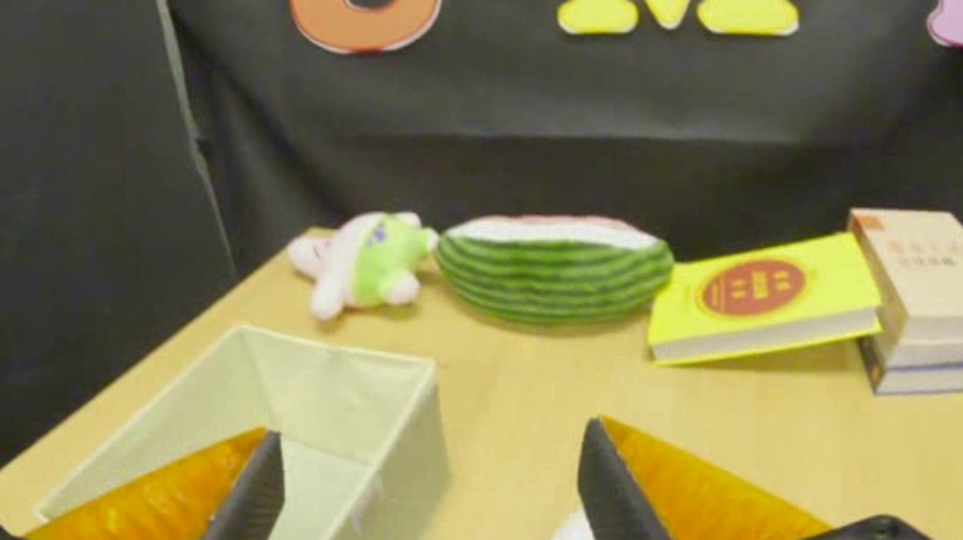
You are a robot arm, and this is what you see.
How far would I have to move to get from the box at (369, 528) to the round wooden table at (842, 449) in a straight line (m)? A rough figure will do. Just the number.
0.47
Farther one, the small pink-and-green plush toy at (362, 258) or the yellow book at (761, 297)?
small pink-and-green plush toy
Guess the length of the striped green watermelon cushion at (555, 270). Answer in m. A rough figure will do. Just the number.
0.29
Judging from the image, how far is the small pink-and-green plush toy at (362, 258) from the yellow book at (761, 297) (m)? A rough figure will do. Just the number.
0.50
